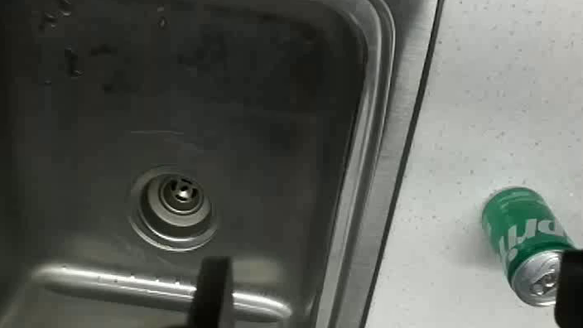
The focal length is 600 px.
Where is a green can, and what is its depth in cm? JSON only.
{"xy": [521, 225], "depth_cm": 48.7}
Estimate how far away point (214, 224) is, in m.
0.733
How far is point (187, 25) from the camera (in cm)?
61.1
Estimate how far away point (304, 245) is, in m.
0.707
